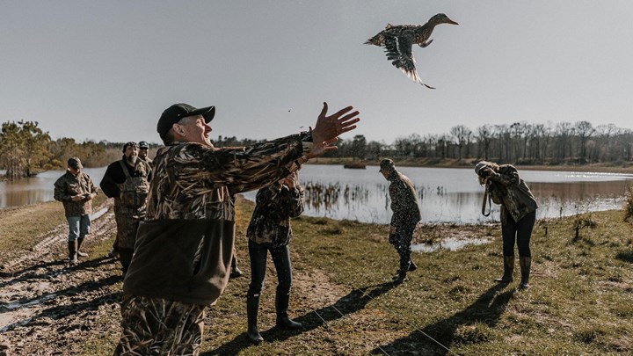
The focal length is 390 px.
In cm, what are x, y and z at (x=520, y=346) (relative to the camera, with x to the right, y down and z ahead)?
(257, 213, 486)

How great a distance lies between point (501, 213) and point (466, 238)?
733 centimetres

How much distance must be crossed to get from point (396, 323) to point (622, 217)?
897cm

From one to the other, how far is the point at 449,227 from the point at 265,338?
13647 mm

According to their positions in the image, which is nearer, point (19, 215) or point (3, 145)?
point (19, 215)

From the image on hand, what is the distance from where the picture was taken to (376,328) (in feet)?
18.1

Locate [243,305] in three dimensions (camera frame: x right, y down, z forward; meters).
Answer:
(-1.19, 2.07, 6.26)

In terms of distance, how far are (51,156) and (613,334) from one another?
260 feet

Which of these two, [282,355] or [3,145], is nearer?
[282,355]

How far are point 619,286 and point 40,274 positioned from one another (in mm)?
11086

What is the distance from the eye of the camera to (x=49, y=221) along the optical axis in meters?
14.0

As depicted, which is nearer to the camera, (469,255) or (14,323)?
(14,323)

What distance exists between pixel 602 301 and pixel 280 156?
694 cm

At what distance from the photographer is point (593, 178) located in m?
53.2

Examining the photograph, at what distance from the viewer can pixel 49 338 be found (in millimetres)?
4910

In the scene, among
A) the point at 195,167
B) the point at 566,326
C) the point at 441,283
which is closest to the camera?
the point at 195,167

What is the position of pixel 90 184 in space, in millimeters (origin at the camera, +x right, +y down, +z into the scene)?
(-5418, 147, 9219)

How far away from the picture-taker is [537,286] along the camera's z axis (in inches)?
283

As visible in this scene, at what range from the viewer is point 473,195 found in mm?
31469

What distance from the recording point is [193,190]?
2.26 metres

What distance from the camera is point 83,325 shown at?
525 cm

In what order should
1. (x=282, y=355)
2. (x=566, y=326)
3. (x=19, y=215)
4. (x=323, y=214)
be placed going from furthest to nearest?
(x=323, y=214), (x=19, y=215), (x=566, y=326), (x=282, y=355)

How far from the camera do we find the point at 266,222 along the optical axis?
16.2 ft
